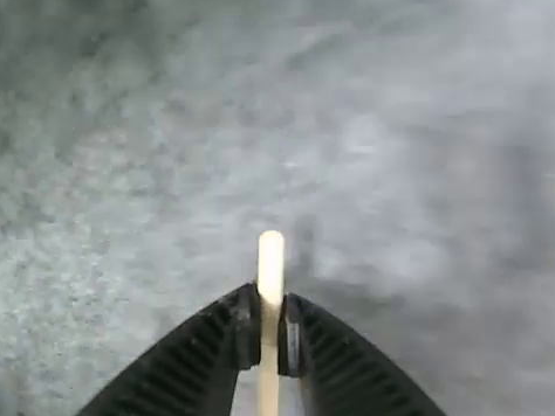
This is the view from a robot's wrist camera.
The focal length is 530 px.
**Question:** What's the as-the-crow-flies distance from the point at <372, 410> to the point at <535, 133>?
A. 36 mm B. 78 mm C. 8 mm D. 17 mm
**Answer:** B.

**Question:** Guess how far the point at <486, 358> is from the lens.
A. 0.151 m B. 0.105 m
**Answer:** A.

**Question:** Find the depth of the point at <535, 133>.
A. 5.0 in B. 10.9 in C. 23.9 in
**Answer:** A.

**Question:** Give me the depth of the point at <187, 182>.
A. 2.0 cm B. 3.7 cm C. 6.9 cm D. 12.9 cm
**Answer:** D.

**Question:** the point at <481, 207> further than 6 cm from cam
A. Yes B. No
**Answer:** A.

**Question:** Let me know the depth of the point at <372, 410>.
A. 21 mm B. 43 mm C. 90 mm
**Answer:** C.

